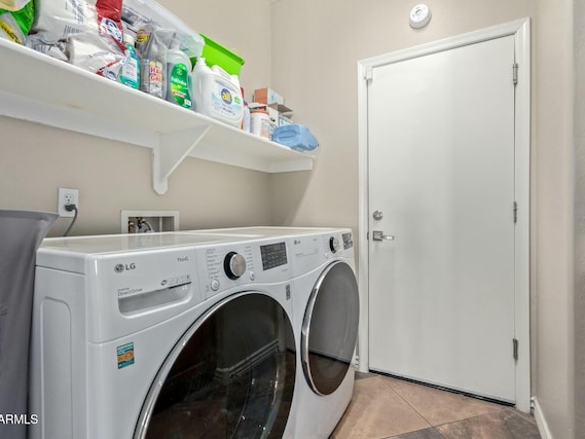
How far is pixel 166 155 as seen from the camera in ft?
5.08

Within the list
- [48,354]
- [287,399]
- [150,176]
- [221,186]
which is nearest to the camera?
[48,354]

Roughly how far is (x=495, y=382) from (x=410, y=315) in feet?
1.76

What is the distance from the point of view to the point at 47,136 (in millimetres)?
1168

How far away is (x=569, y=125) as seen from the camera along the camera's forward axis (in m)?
1.14

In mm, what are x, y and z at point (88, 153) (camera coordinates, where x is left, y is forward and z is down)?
(825, 1295, -267)

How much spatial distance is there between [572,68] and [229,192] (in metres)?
1.70

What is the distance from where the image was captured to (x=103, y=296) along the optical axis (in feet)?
1.93

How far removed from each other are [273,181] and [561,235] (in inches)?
67.7

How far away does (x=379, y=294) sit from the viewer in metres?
2.04

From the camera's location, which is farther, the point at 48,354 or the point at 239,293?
the point at 239,293

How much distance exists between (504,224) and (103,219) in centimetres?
197

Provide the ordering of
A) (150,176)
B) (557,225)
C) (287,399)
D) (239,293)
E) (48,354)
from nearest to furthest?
(48,354) < (239,293) < (287,399) < (557,225) < (150,176)

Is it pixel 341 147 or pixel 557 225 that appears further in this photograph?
pixel 341 147

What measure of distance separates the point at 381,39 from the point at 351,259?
56.2 inches

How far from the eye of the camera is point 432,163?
187 cm

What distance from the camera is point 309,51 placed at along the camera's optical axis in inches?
89.1

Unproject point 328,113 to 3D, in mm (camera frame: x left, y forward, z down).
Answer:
(-249, 2200, -732)

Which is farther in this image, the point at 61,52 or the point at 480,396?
the point at 480,396

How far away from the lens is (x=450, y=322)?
6.05 ft

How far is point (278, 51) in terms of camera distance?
7.86 ft

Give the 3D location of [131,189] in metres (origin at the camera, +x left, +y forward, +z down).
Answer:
(0.73, 1.45, -0.14)

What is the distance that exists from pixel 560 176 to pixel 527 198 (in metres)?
0.44
